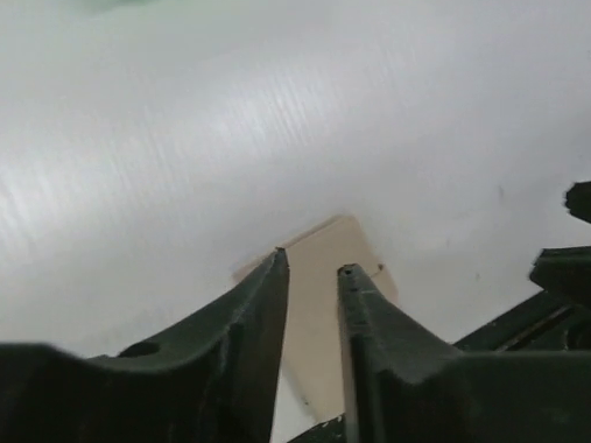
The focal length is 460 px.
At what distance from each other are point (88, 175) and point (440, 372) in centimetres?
24.5

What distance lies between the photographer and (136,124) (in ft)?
0.83

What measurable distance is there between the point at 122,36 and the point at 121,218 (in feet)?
0.32

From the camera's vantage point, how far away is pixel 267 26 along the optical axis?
27.8 centimetres

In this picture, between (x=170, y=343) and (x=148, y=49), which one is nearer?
(x=170, y=343)

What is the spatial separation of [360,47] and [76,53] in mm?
169

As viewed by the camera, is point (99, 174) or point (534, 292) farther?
point (534, 292)

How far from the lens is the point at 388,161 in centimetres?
30.4

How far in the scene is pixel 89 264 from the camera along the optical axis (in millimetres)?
244

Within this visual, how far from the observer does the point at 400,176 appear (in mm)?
306

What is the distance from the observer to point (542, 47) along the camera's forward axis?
0.35 meters

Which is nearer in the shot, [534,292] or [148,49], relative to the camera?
[148,49]

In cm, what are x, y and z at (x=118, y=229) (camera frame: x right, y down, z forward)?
(-9.4, 0.4, 24.9)

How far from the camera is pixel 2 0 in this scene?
0.767 feet

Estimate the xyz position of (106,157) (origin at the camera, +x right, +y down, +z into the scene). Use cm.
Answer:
(-10.0, -3.4, 24.8)

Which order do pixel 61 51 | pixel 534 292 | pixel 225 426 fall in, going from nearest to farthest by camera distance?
pixel 225 426, pixel 61 51, pixel 534 292

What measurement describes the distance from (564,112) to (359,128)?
19.3 centimetres

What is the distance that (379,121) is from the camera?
302mm

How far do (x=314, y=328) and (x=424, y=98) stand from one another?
17.5 centimetres

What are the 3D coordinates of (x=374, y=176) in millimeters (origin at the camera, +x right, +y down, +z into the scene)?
(53, -30, 300)

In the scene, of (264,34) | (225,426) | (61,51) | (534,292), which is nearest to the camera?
(225,426)

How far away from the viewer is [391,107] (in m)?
0.30

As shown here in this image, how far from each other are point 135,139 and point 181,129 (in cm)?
2.5
